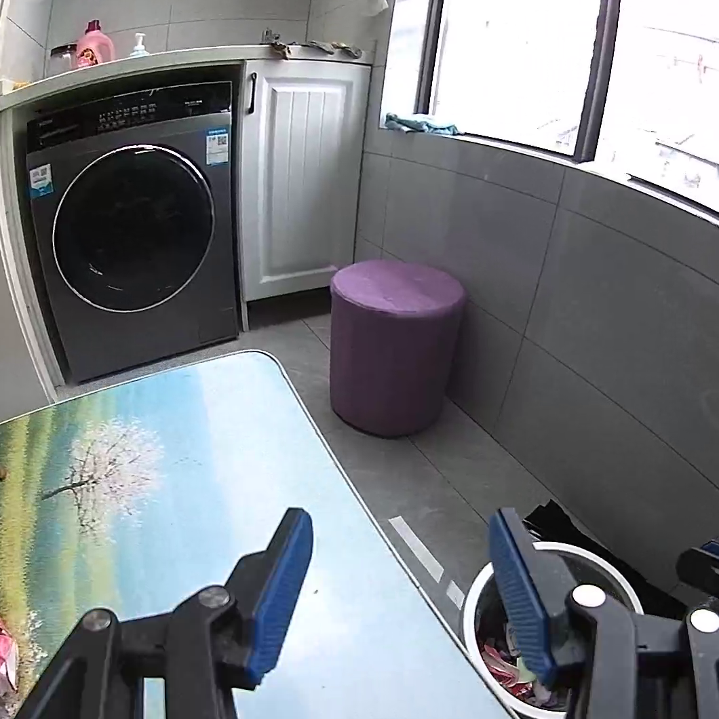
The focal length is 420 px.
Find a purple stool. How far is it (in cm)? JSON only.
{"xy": [397, 344], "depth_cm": 85.9}
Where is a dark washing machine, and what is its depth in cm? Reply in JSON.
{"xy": [136, 249], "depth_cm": 91.2}
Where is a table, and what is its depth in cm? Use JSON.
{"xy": [191, 440], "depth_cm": 32.1}
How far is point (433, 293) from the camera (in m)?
0.902
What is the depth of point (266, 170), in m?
1.040
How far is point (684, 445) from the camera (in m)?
0.613
